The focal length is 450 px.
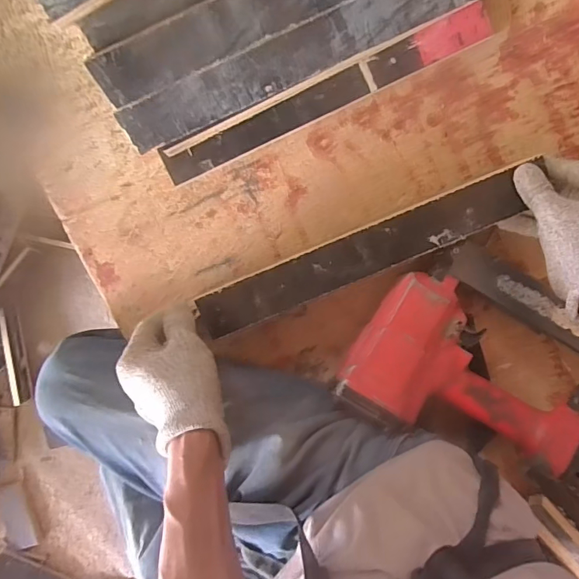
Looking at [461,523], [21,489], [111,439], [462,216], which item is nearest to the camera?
[461,523]

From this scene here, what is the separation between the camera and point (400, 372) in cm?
44.4

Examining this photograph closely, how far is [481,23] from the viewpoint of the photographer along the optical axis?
17.13 inches

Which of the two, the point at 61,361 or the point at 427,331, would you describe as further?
the point at 61,361

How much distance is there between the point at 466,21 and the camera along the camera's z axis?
17.05 inches

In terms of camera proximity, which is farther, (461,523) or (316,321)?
(316,321)

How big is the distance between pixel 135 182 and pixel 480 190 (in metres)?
0.371

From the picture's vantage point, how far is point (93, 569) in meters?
1.412

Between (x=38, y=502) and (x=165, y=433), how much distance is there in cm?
122.0

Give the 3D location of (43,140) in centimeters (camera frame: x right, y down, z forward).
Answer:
(-26.8, -16.5, 52.3)

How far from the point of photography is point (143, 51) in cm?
41.3

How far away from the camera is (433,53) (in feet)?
1.455

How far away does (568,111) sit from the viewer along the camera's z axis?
0.453 meters

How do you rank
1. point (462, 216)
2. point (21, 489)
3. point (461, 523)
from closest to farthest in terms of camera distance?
point (461, 523) → point (462, 216) → point (21, 489)

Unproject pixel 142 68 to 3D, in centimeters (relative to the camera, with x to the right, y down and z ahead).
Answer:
(-13.4, -20.3, 42.3)

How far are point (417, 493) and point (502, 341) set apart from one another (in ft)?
0.698

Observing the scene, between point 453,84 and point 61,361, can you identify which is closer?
point 453,84

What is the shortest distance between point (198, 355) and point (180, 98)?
0.245 metres

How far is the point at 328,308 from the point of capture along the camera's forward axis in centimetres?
51.3

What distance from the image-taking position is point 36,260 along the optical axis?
48.69 inches

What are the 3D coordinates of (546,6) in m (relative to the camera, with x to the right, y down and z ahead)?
(0.268, -0.296, 0.435)

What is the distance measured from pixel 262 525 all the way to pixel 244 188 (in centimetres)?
34.0

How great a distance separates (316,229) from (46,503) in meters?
1.292
